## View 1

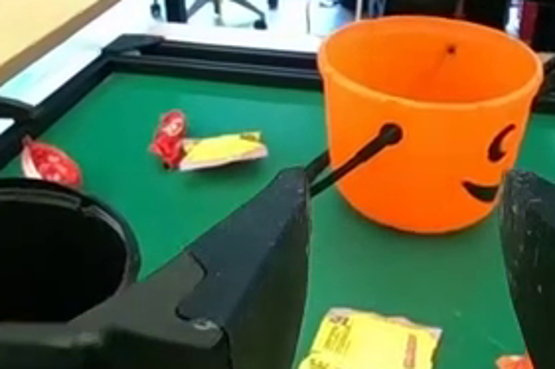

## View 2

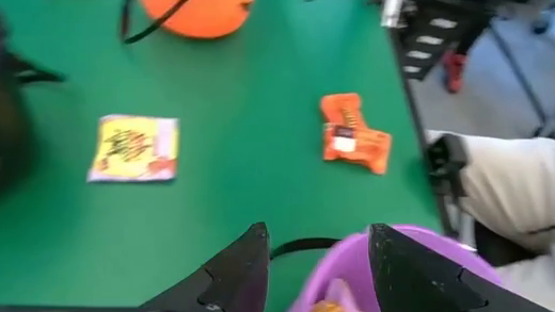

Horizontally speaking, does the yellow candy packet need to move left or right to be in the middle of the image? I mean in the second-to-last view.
left

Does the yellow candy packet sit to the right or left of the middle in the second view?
left

